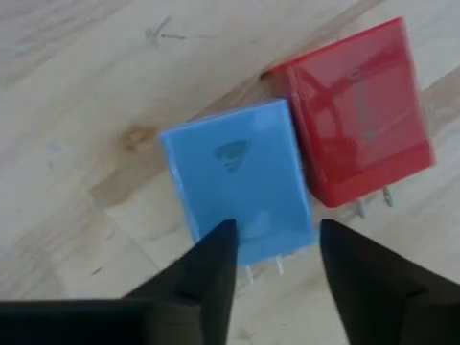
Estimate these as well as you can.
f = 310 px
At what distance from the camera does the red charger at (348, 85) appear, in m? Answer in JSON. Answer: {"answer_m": 0.105}
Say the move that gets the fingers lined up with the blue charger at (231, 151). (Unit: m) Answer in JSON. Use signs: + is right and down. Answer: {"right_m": -0.016, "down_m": -0.027}
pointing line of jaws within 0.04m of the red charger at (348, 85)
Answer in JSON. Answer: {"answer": false}
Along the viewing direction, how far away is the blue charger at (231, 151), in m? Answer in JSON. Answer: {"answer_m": 0.105}
